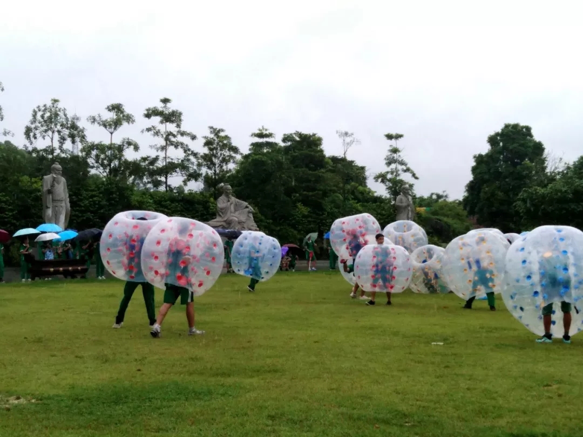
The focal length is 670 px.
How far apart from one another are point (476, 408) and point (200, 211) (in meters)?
32.9

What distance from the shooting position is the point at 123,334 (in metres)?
10.9

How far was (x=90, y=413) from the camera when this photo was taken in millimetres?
6176

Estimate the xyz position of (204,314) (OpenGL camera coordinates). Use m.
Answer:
(-1.79, -1.99, -13.79)

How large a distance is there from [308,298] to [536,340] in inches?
315

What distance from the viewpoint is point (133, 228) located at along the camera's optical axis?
10.9 metres

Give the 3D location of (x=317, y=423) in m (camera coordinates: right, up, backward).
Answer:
(0.22, -1.78, -5.79)

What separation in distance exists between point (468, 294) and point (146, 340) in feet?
25.7

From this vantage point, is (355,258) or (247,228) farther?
(247,228)

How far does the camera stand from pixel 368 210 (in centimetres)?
4344

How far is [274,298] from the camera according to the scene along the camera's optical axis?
1730 cm

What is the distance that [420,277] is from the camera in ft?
62.7

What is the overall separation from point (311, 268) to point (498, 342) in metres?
23.1

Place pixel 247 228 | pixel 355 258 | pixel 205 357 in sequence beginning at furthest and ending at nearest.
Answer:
1. pixel 247 228
2. pixel 355 258
3. pixel 205 357

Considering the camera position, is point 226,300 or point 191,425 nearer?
point 191,425

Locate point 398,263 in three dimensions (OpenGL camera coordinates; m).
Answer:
(2.48, -1.04, -15.55)

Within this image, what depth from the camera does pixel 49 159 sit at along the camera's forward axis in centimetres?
3734

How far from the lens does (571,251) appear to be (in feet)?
31.4

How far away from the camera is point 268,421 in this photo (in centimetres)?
583

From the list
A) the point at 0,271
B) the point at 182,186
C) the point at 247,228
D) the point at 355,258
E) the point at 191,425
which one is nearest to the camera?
the point at 191,425

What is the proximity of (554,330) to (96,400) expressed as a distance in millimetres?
6831

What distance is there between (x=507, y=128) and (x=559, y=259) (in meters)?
50.3
